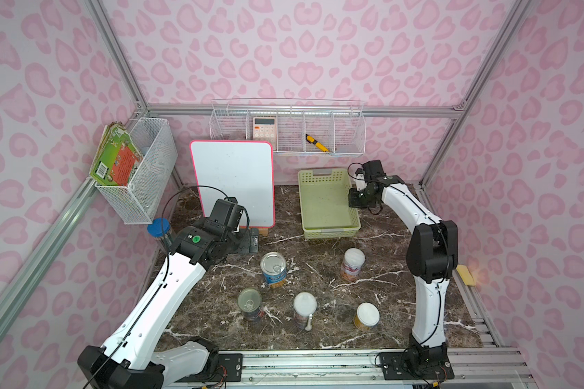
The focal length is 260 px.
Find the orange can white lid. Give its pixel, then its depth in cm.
(367, 316), 77.8 cm
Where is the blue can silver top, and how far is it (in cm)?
(274, 275), 82.6 cm
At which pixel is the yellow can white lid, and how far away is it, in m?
(305, 304), 0.738 m
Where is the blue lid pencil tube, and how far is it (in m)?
(156, 229), 0.832 m
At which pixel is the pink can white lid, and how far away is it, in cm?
(354, 257), 84.9 cm
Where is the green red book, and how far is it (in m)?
(117, 157), 0.748 m
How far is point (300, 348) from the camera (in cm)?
78.8
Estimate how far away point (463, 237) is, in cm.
101.4
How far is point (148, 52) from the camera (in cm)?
83.3
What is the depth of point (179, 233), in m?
0.505
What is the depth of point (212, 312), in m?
0.860
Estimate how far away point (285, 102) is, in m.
0.969
